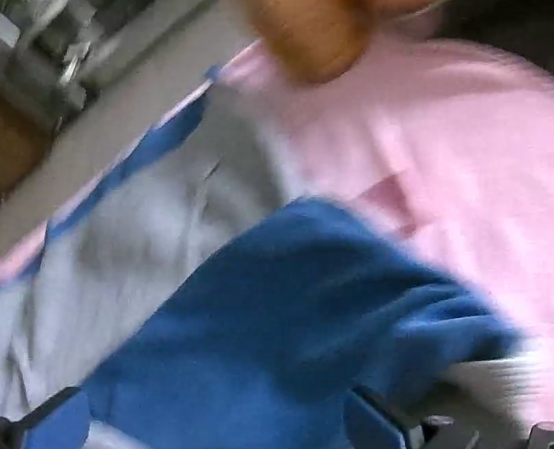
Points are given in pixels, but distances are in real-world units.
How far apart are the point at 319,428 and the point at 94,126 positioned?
2.022 m

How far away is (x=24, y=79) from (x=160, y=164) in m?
1.965

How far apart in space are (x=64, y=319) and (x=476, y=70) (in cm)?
39.9

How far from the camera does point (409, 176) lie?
29.7cm

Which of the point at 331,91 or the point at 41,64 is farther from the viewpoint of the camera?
the point at 41,64

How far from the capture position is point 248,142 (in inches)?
15.27

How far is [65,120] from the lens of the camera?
2228 mm

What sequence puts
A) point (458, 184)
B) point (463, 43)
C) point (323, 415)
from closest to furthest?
point (323, 415), point (458, 184), point (463, 43)

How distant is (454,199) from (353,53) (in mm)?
185

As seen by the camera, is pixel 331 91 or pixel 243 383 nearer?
pixel 243 383

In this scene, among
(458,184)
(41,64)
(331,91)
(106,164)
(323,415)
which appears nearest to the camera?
(323,415)

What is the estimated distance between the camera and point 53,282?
48.1 centimetres

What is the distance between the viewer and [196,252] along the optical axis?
368 millimetres

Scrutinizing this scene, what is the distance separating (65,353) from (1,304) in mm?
196

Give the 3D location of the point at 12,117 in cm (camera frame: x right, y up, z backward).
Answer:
(-119.3, 51.9, -207.2)

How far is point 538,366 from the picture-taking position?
7.45 inches

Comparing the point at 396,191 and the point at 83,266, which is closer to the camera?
the point at 396,191

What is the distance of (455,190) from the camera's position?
0.272 m

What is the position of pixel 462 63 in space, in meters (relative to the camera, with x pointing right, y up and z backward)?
(0.130, 0.113, -0.325)

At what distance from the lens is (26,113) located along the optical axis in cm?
214.7

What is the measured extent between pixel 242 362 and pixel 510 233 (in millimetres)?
154

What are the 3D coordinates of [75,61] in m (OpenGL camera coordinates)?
(-0.897, 0.766, -2.112)

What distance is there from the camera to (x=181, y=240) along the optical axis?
38.7 centimetres
